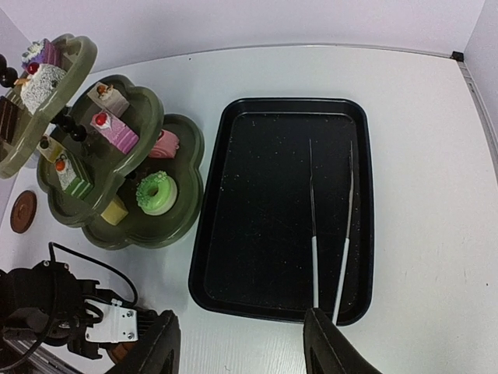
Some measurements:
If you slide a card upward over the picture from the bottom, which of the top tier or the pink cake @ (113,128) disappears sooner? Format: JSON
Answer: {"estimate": "the pink cake"}
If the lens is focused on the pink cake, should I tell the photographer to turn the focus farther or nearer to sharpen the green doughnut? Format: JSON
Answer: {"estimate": "farther"}
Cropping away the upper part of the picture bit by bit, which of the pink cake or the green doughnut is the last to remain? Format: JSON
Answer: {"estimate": "the green doughnut"}
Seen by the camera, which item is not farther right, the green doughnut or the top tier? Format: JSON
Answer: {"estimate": "the top tier"}
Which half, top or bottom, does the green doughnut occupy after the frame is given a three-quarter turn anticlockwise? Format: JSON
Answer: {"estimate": "top"}
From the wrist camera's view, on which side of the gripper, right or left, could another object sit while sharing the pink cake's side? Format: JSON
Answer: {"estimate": "left"}
